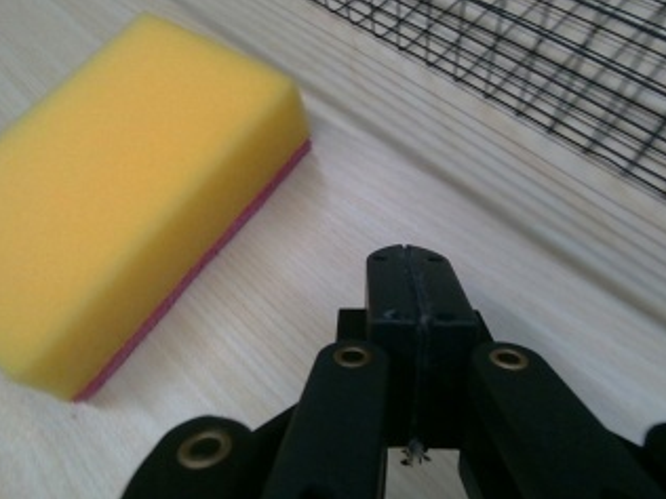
Which has more distance from the camera: the point at (x=184, y=241) or the point at (x=490, y=361)?
the point at (x=184, y=241)
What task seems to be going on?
Possibly picking up a sponge
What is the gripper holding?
The gripper is closed and isn't holding anything.
Which is further off, the sponge located at (x=104, y=196) or the point at (x=468, y=70)?
the point at (x=468, y=70)
Need depth of the point at (x=154, y=47) from the camera. Answer in cm. A rough figure will do.
around 15 cm
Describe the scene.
A black gripper with closed jaws is above a pale, wood-grained surface. A yellow sponge with a dark pink underside lies to the left, and black wire mesh is visible at the upper right.
